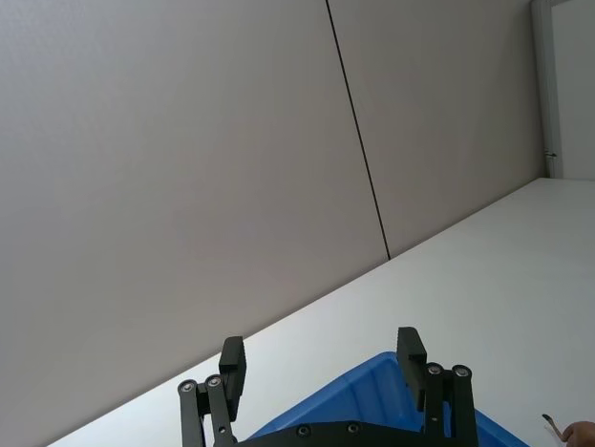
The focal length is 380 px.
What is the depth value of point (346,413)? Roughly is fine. ~0.33 m.
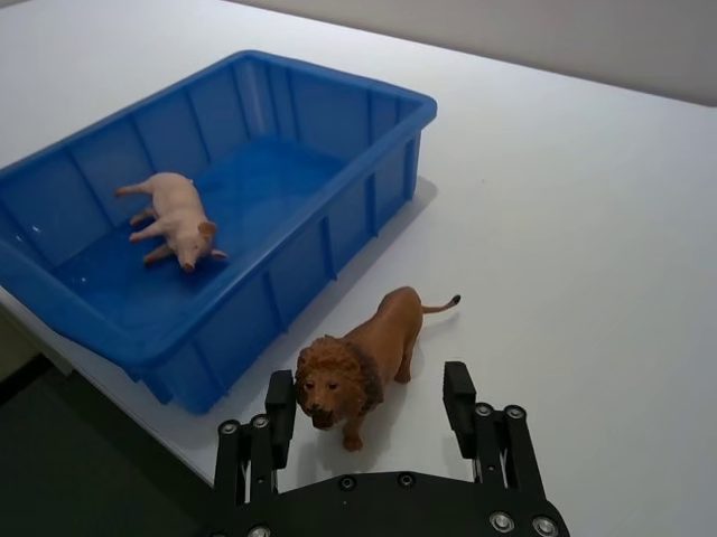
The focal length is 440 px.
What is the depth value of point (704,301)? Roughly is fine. ~0.26 m.
